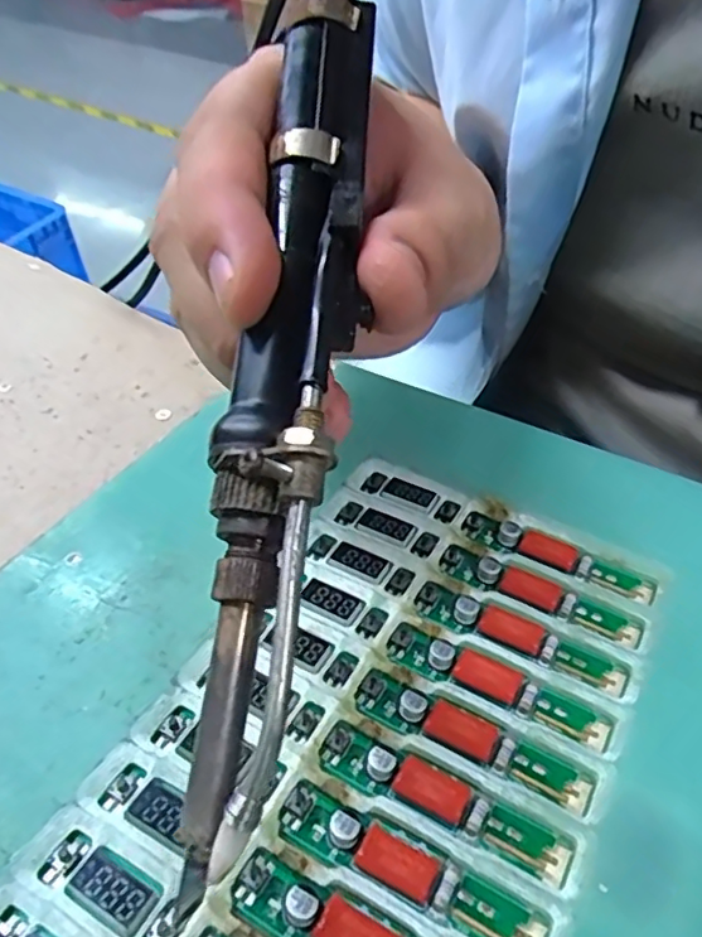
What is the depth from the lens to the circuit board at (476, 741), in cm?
17.0
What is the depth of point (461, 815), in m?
0.153
